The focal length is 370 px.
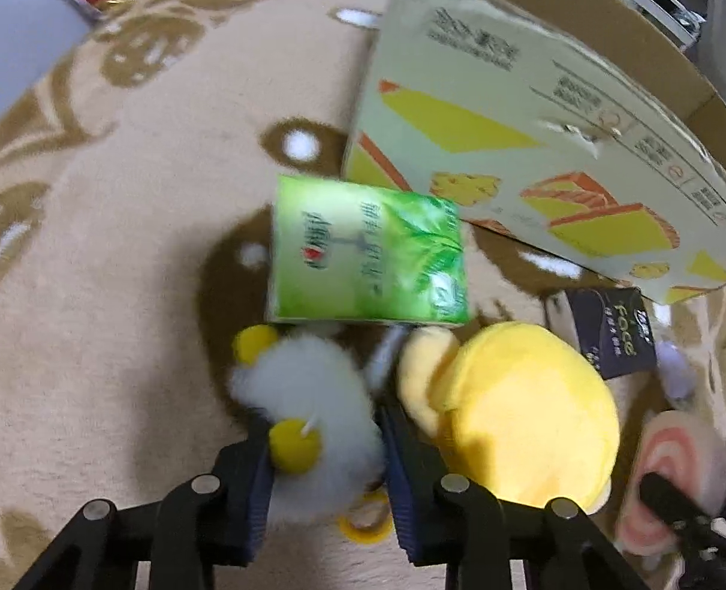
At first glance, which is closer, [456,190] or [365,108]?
[365,108]

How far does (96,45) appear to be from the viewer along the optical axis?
0.632ft

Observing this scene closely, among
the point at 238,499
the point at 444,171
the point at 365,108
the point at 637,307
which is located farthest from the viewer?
the point at 637,307

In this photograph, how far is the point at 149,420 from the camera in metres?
0.123

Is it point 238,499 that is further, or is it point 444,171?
point 444,171

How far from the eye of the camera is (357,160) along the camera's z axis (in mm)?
148

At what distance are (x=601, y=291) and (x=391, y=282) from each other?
0.118 meters

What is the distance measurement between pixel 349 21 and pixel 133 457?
0.306 m

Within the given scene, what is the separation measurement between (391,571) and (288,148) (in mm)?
202

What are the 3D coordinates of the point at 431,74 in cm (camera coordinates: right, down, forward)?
(2.2, -6.7, 9.7)

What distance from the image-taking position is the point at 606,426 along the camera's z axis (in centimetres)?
12.0

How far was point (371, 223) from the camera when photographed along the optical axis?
5.17 inches

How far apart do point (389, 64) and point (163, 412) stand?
0.149 metres

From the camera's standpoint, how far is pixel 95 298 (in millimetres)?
133

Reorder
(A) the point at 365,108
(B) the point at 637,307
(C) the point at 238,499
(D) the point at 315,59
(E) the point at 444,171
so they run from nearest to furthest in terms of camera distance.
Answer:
(C) the point at 238,499
(A) the point at 365,108
(E) the point at 444,171
(B) the point at 637,307
(D) the point at 315,59

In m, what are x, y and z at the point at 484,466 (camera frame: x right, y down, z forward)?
(0.039, 0.053, 0.103)

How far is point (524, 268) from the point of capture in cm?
18.3

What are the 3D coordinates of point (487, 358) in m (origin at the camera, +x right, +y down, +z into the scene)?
(0.044, 0.022, 0.123)

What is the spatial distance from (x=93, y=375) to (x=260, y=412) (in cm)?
8.6

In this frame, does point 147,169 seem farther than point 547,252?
No

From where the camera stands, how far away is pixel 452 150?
129 mm

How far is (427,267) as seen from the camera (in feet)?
0.446

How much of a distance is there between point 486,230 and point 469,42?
112 millimetres
